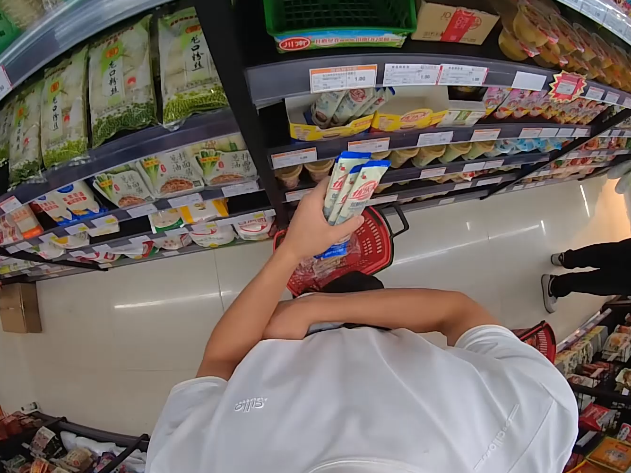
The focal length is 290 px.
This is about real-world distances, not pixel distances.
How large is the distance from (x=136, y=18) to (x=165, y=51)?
0.349 feet

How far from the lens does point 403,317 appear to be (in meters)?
0.411

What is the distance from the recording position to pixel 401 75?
361 millimetres

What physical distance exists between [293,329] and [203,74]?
42.3cm

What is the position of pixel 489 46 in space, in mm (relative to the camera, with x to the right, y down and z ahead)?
(305, -337, 364)

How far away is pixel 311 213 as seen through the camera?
0.393 metres

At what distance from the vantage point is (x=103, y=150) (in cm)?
39.2

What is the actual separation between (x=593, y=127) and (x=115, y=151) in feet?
4.648

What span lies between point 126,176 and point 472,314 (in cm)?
75.1

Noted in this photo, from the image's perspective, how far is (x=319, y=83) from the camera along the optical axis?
1.170ft

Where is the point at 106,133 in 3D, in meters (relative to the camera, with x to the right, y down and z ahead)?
(-0.358, -0.165, 0.374)

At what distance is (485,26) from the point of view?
31.4 cm

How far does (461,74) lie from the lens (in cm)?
36.4

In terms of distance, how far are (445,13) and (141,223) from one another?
3.350ft

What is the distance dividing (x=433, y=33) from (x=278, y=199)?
59.5 cm

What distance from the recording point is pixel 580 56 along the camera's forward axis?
0.303 metres

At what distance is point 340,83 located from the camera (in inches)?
14.30

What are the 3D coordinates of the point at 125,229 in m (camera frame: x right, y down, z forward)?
(-0.714, -0.016, 0.918)
